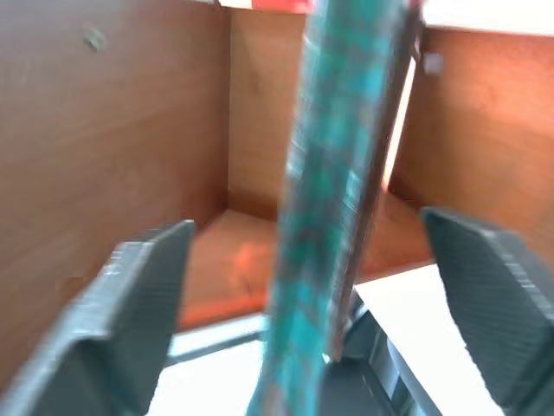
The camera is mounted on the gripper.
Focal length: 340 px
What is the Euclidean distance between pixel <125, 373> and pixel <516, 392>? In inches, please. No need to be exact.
3 in

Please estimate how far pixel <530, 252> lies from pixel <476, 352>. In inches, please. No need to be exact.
1 in

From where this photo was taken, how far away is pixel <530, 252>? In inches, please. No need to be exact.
3 in

